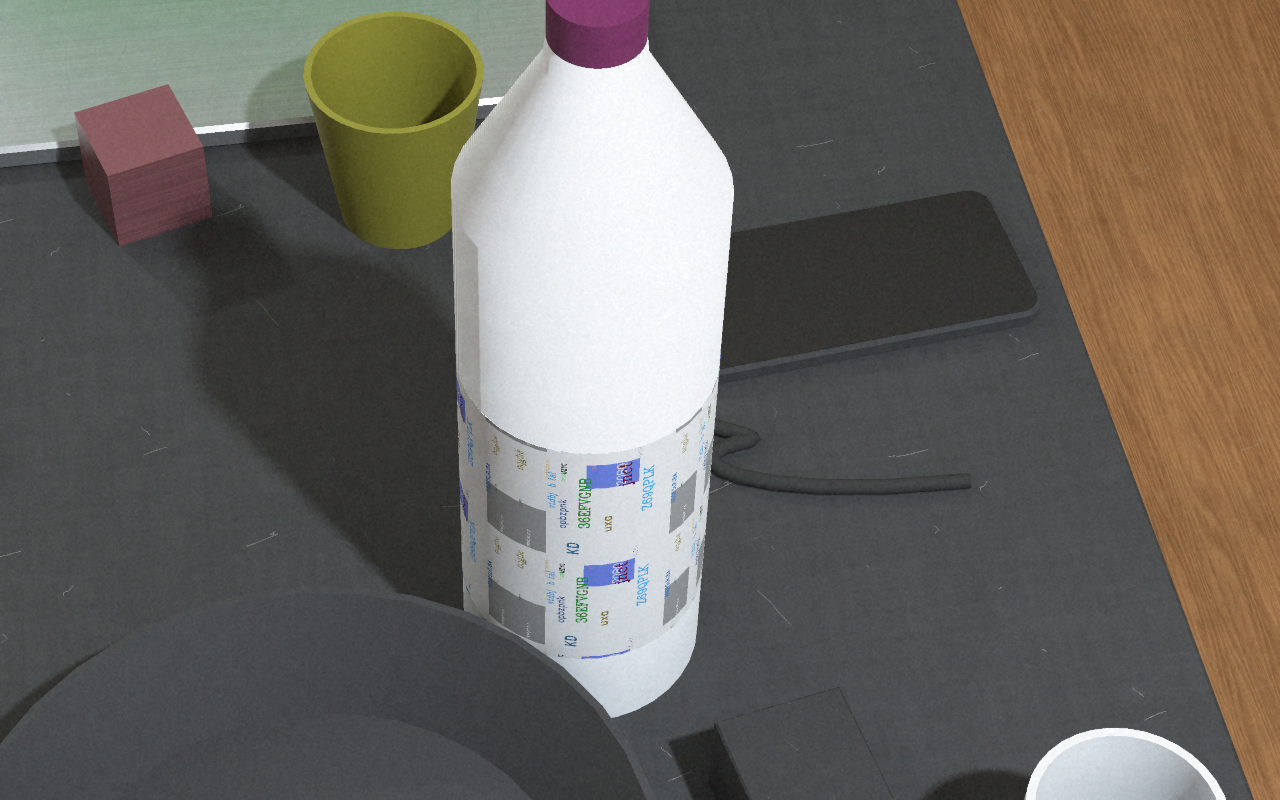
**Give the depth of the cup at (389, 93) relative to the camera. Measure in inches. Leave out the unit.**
44.1

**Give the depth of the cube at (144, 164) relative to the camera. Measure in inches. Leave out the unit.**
42.7

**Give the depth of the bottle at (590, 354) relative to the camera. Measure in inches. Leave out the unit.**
31.9

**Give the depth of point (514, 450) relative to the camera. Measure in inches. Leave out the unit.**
33.7

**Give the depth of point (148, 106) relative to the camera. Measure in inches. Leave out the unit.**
43.6

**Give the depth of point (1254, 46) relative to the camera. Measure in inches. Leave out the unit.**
83.9

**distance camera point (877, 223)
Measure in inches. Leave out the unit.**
44.2

